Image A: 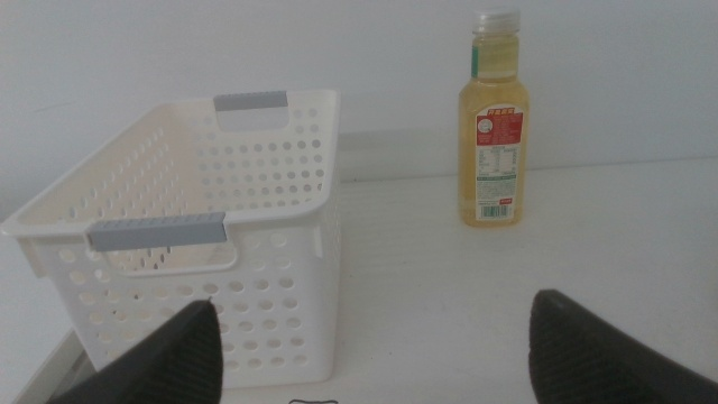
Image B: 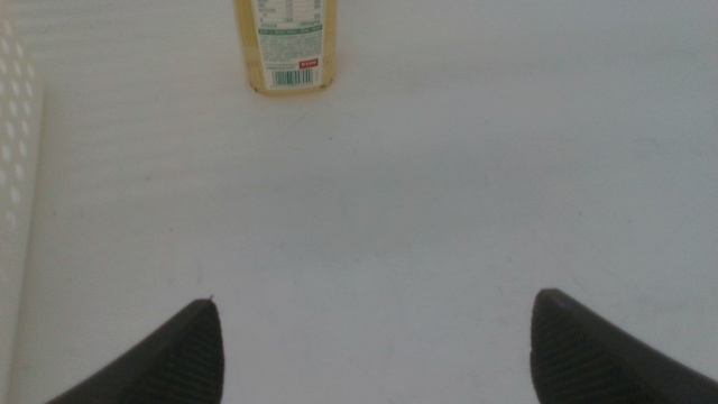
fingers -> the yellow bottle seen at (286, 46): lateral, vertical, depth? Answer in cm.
Roughly 4.6 centimetres left, 4.6 centimetres up and 21.0 centimetres forward.

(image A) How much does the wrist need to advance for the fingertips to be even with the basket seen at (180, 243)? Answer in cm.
15.0 centimetres from the fingertips.

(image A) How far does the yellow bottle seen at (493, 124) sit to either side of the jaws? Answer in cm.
Close to 11.4 centimetres right.

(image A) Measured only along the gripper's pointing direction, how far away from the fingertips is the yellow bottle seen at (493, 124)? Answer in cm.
33.8 centimetres.

